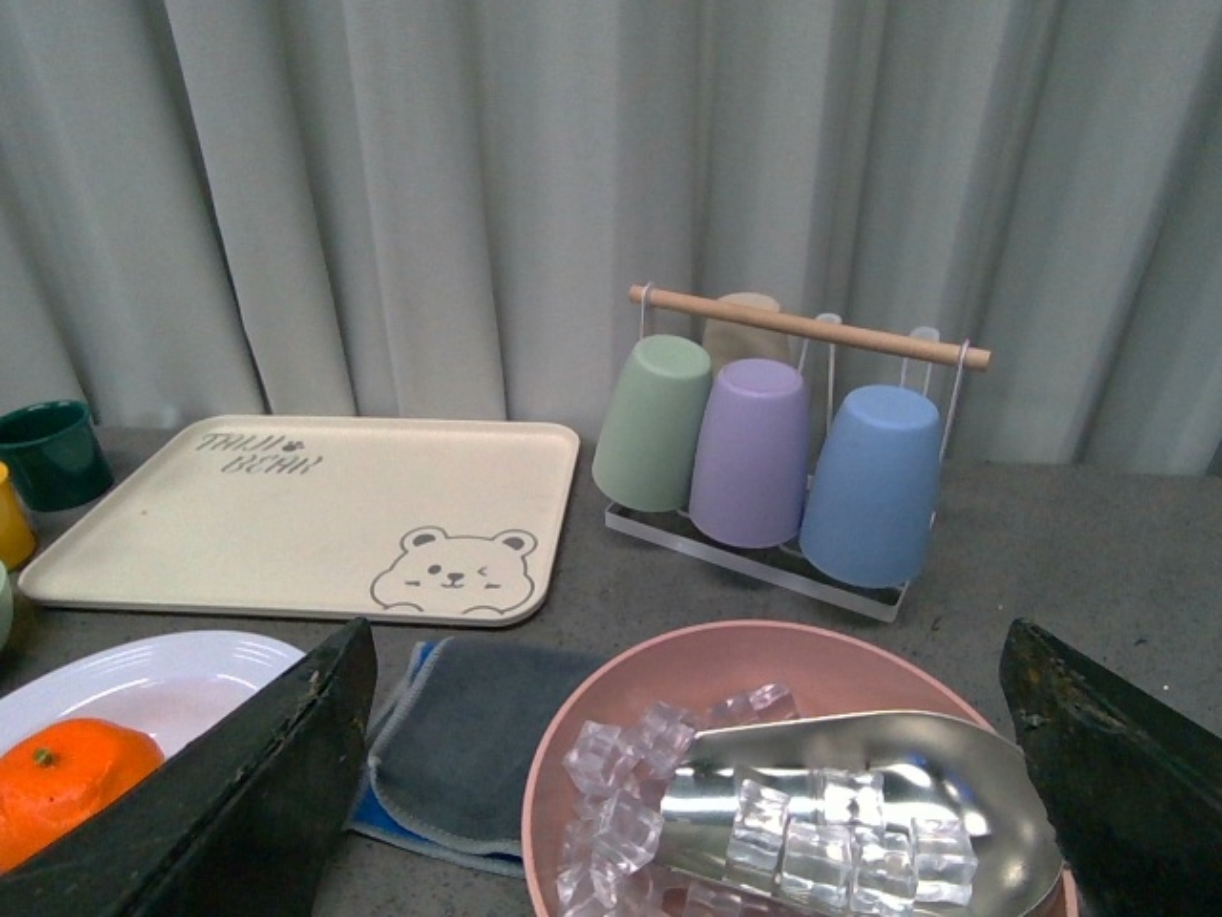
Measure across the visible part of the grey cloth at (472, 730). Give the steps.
Physical size ≈ 12.8 cm
Edge pixels: (427, 854), (505, 643)
Apparent size = √((505 − 427)² + (854 − 643)²) = 225 px
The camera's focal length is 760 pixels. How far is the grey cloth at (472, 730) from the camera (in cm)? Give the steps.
Distance = focal length × physical size / apparent size = 760 × 12.8 / 225 = 43.2 cm
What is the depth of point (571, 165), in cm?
59.8
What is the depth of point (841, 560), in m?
0.465
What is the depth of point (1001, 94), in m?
0.550
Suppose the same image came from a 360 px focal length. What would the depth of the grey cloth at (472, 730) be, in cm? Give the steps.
Distance = focal length × physical size / apparent size = 360 × 12.8 / 225 = 20.5 cm
